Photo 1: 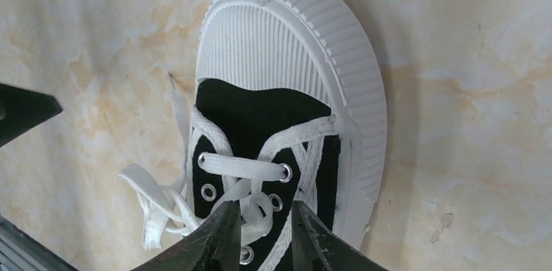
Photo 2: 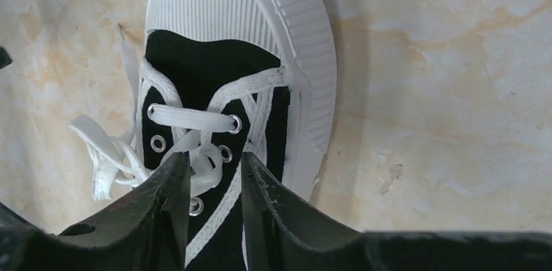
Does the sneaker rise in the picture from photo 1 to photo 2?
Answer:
yes
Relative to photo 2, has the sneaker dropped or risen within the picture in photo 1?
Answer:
dropped
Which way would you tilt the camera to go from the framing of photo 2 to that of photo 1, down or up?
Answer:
up
